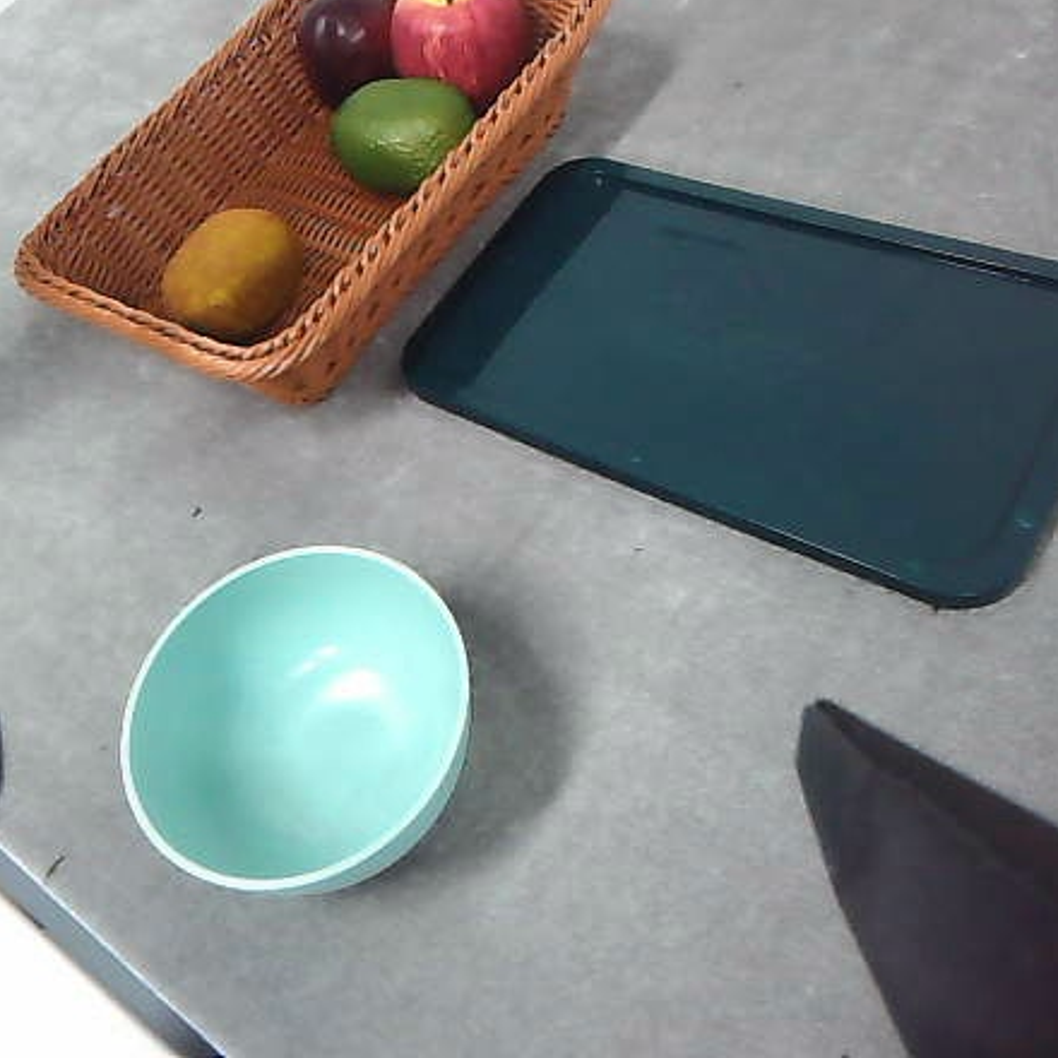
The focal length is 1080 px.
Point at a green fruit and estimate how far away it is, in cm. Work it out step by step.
Pixel: (402, 131)
Opposite edges: (351, 175), (444, 82)
Size in the image = √((444 − 351)² + (175 − 82)²) = 132 px
Actual size ≈ 6.3 cm
Distance from the camera = focal length × actual size / size in the image = 1080 × 6.3 / 132 = 51.5 cm
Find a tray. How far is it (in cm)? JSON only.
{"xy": [777, 373], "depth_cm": 44.1}
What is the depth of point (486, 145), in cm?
48.9
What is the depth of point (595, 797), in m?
0.366
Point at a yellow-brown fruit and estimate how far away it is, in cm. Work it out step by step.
Pixel: (236, 270)
Opposite edges: (185, 241), (287, 309)
Size in the image = √((287 − 185)² + (309 − 241)²) = 123 px
Actual size ≈ 5.8 cm
Distance from the camera = focal length × actual size / size in the image = 1080 × 5.8 / 123 = 50.9 cm
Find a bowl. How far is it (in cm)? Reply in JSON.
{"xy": [299, 720], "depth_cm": 40.4}
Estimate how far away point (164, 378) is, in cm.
54.4
